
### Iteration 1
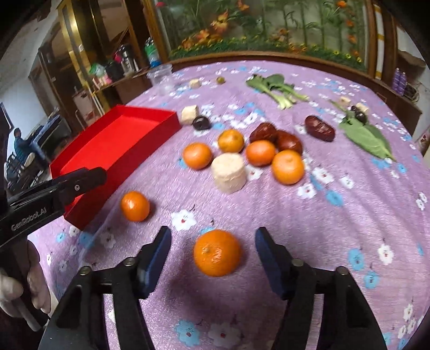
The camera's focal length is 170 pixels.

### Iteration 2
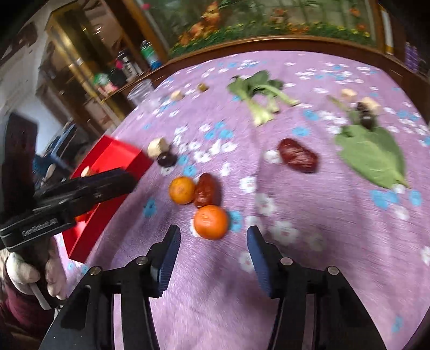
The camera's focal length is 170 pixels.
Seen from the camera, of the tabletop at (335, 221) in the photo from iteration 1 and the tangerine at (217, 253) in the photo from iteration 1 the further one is the tabletop.
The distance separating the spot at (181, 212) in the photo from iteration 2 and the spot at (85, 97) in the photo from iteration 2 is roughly 563.5 cm.

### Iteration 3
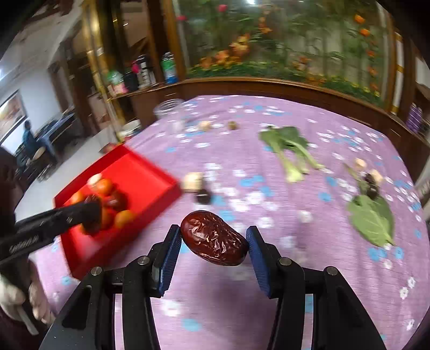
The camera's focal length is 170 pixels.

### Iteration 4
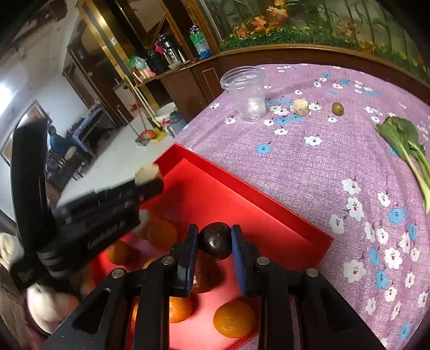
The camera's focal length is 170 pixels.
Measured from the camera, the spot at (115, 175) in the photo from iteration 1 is 19.7 cm away.
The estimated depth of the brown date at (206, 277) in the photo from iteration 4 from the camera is 12.8 cm.
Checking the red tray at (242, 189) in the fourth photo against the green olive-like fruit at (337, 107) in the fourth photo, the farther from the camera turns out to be the green olive-like fruit.
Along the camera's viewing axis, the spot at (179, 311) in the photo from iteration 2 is 12.8 cm out.
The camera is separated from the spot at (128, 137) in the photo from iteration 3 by 172.5 cm.
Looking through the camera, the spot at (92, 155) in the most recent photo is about 272.5 cm away.
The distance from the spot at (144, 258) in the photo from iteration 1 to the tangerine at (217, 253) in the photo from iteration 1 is 5.0 cm.
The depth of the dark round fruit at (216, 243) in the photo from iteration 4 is 11.3 cm.
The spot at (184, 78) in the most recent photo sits 117.7 cm from the camera.
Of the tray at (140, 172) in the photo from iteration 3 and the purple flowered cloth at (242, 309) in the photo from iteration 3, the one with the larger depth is the tray.
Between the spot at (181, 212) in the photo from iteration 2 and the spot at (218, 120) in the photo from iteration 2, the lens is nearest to the spot at (181, 212) in the photo from iteration 2.
